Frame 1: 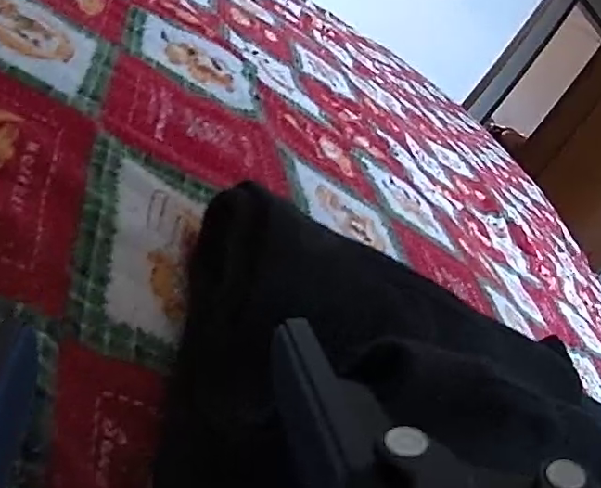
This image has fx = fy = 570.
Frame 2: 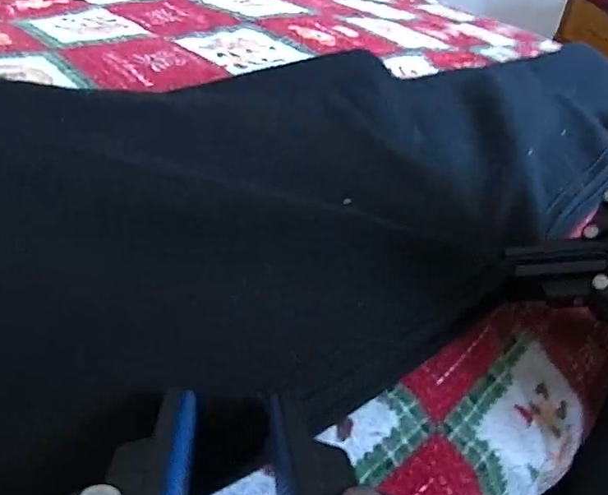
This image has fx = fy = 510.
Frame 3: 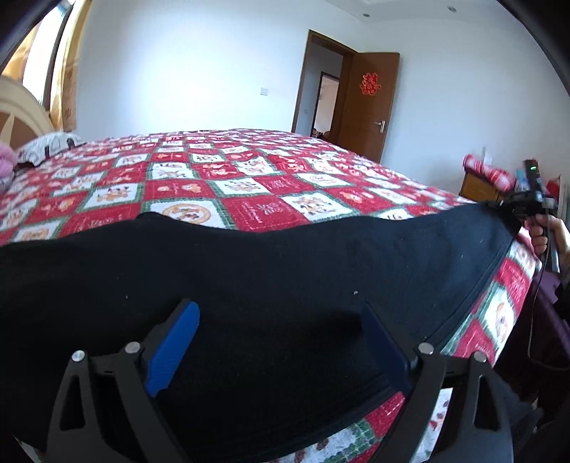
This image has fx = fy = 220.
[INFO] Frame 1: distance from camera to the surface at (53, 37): 22 cm
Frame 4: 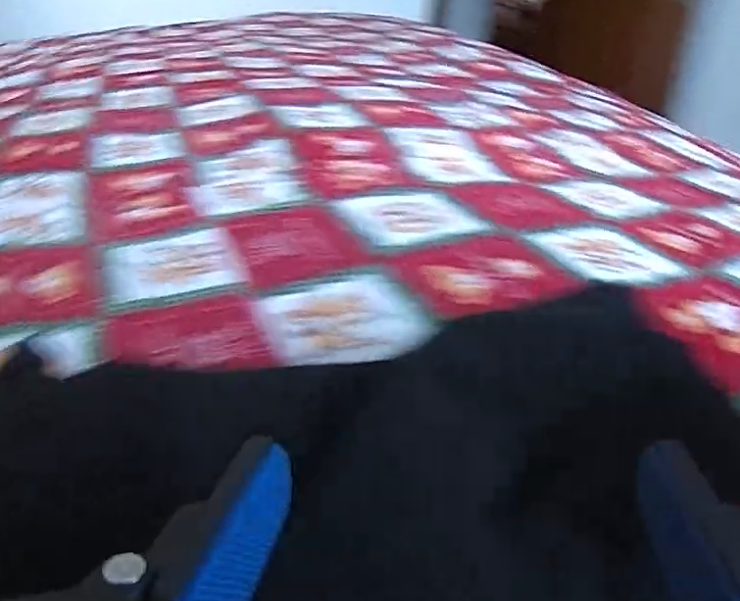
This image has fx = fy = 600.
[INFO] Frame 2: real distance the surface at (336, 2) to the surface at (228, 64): 30 cm
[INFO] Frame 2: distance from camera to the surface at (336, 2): 53 cm
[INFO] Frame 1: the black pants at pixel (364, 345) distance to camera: 18 cm
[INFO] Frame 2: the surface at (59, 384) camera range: 10 cm
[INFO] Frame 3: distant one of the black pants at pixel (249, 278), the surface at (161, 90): the surface at (161, 90)
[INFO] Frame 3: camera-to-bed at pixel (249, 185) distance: 33 cm
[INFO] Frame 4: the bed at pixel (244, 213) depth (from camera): 43 cm
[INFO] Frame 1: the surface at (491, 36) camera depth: 263 cm
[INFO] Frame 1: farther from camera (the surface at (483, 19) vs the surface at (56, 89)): the surface at (483, 19)
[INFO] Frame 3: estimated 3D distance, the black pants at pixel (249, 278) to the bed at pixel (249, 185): 23 cm
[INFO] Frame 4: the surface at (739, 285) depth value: 35 cm
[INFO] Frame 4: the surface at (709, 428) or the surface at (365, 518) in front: the surface at (365, 518)
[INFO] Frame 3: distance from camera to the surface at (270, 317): 11 cm
